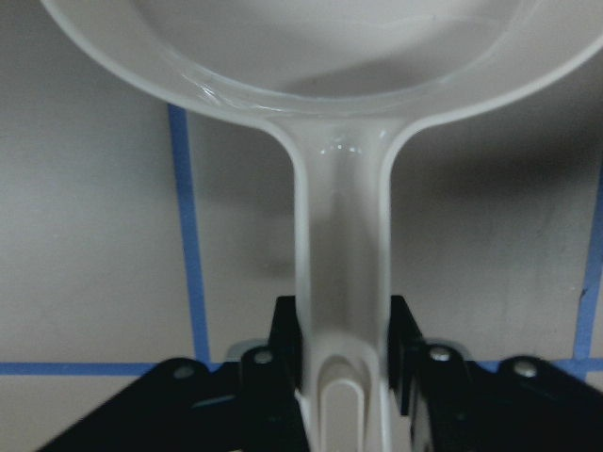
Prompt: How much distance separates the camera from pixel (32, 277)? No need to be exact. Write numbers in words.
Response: Ten inches.

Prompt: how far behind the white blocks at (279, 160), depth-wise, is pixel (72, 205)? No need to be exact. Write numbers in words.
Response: White blocks not found.

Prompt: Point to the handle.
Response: (339, 312)

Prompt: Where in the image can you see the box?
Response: Not found.

